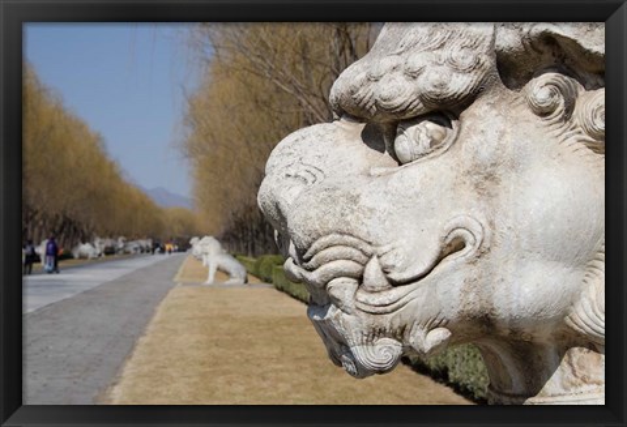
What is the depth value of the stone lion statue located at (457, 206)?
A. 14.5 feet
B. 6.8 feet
B
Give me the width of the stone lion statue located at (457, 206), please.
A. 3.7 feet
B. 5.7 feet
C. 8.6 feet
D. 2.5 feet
D
